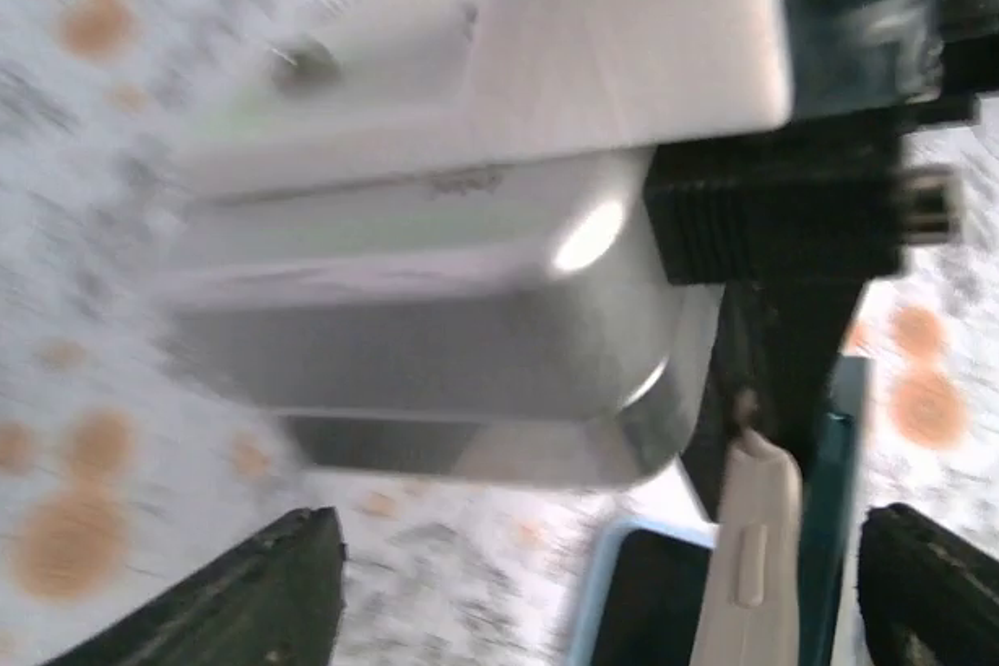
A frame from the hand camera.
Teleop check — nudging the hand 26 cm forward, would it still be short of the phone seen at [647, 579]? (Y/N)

N.

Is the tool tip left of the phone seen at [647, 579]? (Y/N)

Y.

